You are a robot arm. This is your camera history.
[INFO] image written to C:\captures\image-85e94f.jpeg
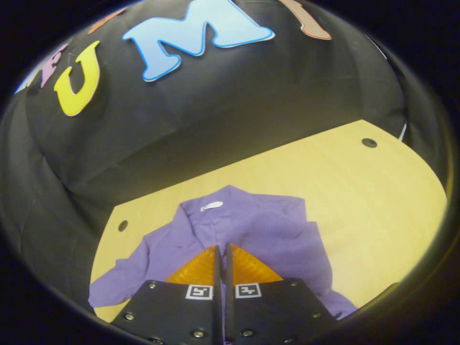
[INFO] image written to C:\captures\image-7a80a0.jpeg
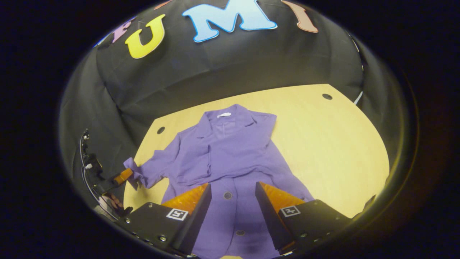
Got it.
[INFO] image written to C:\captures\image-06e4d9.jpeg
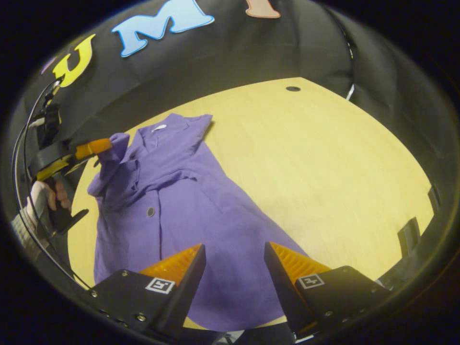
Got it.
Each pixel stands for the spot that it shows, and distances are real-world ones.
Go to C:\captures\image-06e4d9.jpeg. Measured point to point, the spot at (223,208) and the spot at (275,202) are 8.5 centimeters apart.
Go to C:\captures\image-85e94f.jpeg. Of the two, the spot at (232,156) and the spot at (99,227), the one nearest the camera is the spot at (232,156).
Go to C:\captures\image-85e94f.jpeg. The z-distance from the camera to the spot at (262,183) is 36.8 centimeters.
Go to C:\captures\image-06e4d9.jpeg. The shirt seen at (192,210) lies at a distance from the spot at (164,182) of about 9.4 centimeters.
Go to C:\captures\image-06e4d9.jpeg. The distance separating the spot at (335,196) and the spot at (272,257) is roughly 17.5 centimeters.
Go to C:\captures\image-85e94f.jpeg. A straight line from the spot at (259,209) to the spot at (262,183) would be 10.5 centimeters long.
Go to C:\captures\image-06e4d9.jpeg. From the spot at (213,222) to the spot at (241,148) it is 18.6 centimeters.
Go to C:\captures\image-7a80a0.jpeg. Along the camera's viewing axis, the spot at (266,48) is 36.0 centimeters out.
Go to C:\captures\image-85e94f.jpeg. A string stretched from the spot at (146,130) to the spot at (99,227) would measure 75.1 centimeters.
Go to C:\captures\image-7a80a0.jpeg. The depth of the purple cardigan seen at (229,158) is 30.4 centimeters.
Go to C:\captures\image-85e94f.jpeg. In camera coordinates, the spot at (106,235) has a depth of 39.5 centimeters.
